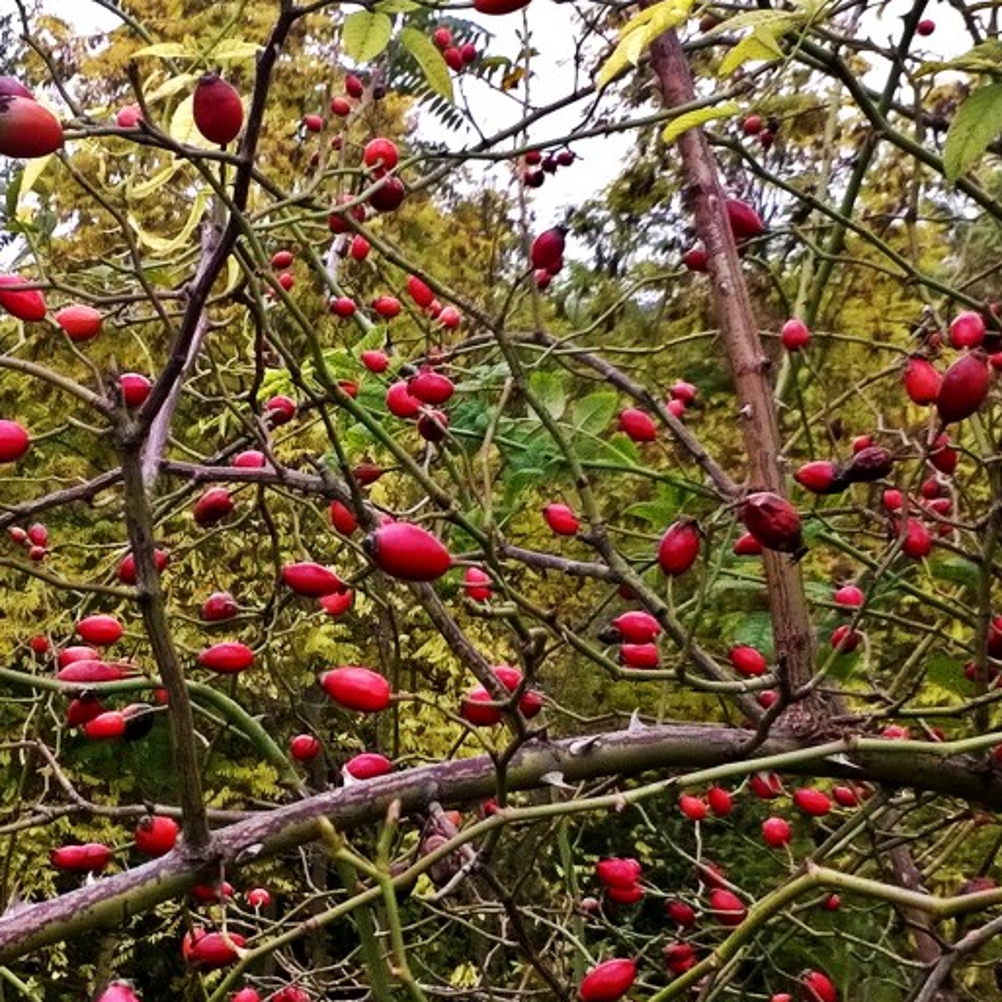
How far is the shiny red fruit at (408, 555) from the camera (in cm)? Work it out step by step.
Endpoints: (367, 551), (449, 551)
True span ~ 2.0 cm
Apparent span = 449 - 367 = 82 px
Focal length ~ 1310 px
Distance from the camera = focal length * true span / apparent span = 1310 * 2.0 / 82 = 32.0 cm
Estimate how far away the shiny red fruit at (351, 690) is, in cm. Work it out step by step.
Endpoints: (320, 685), (391, 693)
True span ~ 2.1 cm
Apparent span = sqrt((391 - 320)**2 + (693 - 685)**2) = 71 px
Distance from the camera = focal length * true span / apparent span = 1310 * 2.1 / 71 = 38.7 cm
